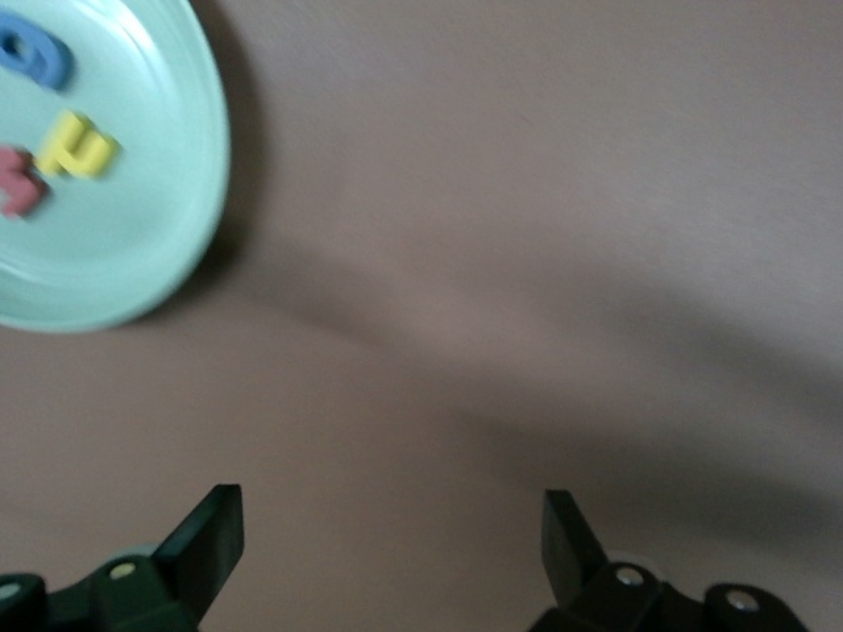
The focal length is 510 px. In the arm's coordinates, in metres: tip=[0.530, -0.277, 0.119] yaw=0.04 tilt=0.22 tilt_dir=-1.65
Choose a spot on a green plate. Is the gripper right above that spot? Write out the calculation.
Green plate: at (109, 244)
Going straight down, the gripper lands at: (412, 366)
Error right in the picture ≈ -0.153 m
Error up in the picture ≈ 0.072 m
Picture right, in the arm's axes = (cos(yaw), sin(yaw)) = (cos(0.04), sin(0.04)) = (0.999, 0.040)
Picture up, in the arm's axes = (-sin(yaw), cos(yaw)) = (-0.040, 0.999)
Move = error right × picture right + error up × picture up = -0.153 × (0.999, 0.040) + 0.072 × (-0.040, 0.999) = (-0.156, 0.066) m
Goal = tip + move = (0.530, -0.277) + (-0.156, 0.066) = (0.374, -0.211) m
Distance to move = √((-0.156)² + 0.066²) = 0.169 m
Lined up (within 0.02 m)? 0.169 ≥ 0.02, so no
